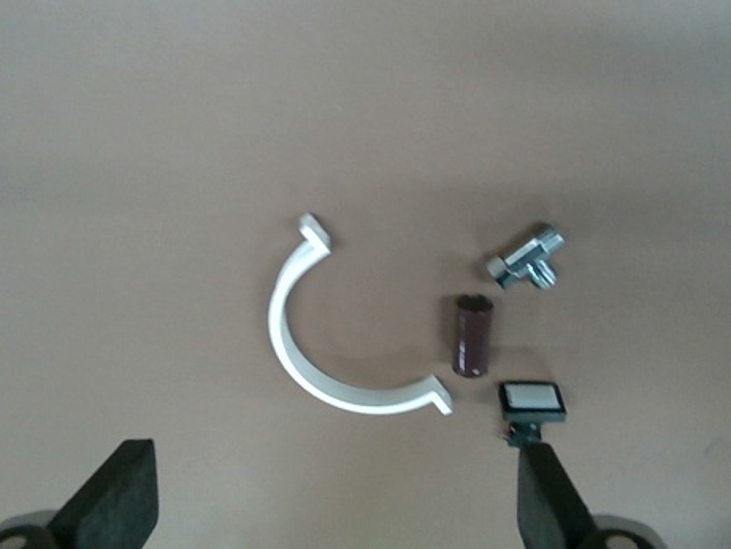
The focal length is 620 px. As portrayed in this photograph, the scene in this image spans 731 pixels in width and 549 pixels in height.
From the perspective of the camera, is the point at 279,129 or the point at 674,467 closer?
the point at 279,129

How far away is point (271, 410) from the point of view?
54.6cm

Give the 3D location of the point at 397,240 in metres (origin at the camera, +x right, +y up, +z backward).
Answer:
(0.024, 0.027, -0.473)

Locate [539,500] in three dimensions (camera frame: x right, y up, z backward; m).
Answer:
(0.037, -0.048, -0.131)

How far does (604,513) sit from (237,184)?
452 mm

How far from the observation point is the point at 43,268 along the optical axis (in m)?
0.495

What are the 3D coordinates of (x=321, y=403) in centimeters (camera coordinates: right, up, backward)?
(-3.8, -11.2, -54.1)

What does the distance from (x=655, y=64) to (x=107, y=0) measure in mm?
375

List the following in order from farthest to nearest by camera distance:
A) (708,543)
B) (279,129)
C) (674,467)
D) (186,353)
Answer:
(708,543), (674,467), (186,353), (279,129)

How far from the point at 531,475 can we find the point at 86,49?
41.5 cm

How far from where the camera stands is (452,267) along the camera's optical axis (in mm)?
481

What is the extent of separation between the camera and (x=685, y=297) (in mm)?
484

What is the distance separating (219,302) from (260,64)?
192mm

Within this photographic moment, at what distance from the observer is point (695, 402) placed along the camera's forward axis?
0.527 metres

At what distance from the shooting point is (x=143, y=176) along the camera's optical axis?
45.8cm

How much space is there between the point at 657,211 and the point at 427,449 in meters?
0.281

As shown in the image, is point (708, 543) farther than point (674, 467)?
Yes

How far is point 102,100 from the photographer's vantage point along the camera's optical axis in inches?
17.11

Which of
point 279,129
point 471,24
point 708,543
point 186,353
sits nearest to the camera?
point 471,24

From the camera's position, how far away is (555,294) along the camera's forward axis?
1.597ft

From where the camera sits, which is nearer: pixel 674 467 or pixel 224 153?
pixel 224 153

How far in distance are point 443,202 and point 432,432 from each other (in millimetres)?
214

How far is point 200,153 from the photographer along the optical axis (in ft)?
1.472
